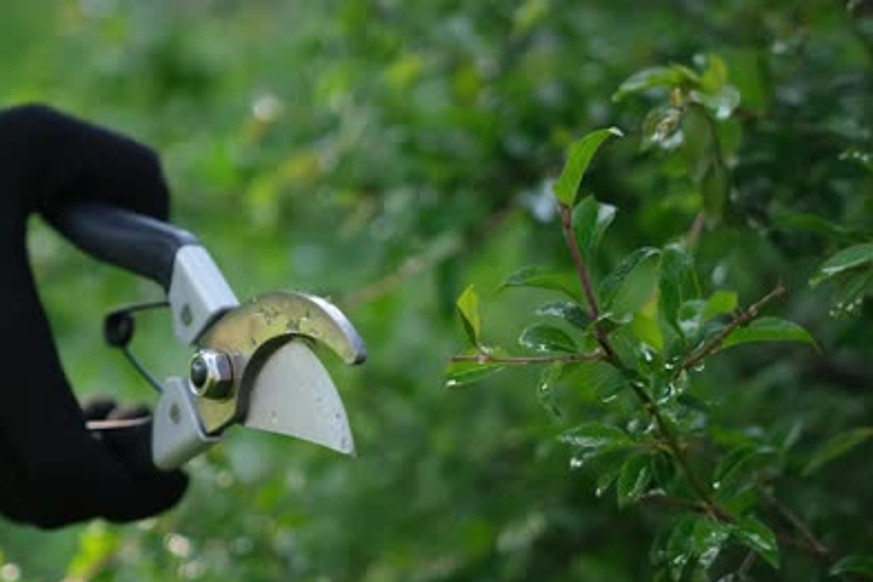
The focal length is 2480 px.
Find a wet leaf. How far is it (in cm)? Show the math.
Pixel: (769, 334)
Opposite edges: (725, 338), (807, 332)
Span in the image = √((807 − 725)² + (338 − 332)²) = 82 px
True span ≈ 2.2 cm
Distance from the camera = focal length × true span ÷ span in the image = 2480 × 2.2 ÷ 82 = 66.5 cm
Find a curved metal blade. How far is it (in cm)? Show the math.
Pixel: (298, 400)
Opposite edges: (263, 363), (354, 454)
Span in the image = √((354 − 263)² + (454 − 363)²) = 129 px
True span ≈ 3.8 cm
Distance from the camera = focal length × true span ÷ span in the image = 2480 × 3.8 ÷ 129 = 73.1 cm
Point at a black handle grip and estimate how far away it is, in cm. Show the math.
Pixel: (125, 238)
Opposite edges: (49, 218), (196, 245)
Span in the image = √((196 − 49)² + (245 − 218)²) = 149 px
True span ≈ 5.1 cm
Distance from the camera = focal length × true span ÷ span in the image = 2480 × 5.1 ÷ 149 = 84.9 cm
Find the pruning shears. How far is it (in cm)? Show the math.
Pixel: (221, 340)
Opposite edges: (63, 212), (352, 454)
Span in the image = √((352 − 63)² + (454 − 212)²) = 377 px
True span ≈ 11.7 cm
Distance from the camera = focal length × true span ÷ span in the image = 2480 × 11.7 ÷ 377 = 77.0 cm
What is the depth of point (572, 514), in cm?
99.4
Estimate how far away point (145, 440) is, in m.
0.83
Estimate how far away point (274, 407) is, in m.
0.75
